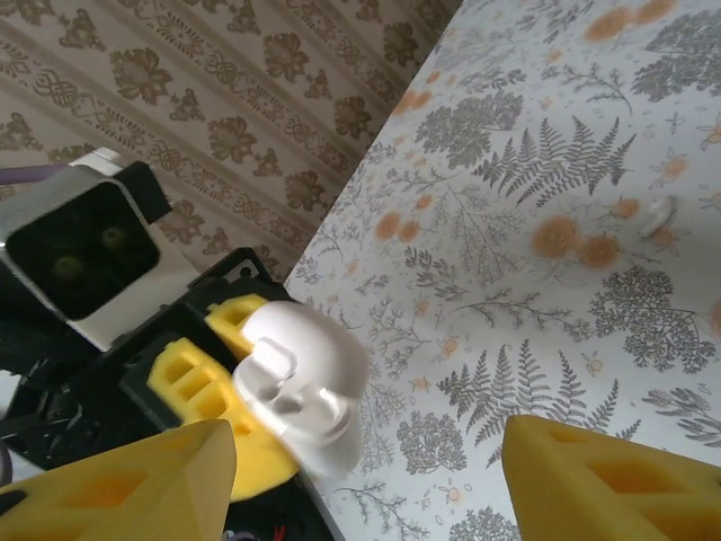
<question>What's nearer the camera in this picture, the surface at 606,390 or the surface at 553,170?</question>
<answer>surface at 606,390</answer>
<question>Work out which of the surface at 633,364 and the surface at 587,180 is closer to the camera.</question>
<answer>surface at 633,364</answer>
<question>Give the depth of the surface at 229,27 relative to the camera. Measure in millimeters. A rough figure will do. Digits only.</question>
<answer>583</answer>
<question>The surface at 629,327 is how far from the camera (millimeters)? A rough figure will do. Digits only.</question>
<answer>301</answer>
